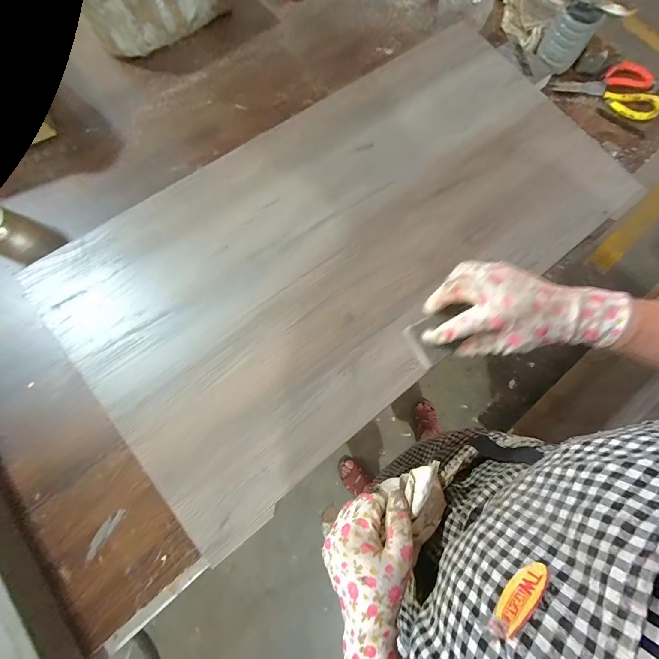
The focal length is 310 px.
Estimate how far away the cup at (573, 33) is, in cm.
52.7
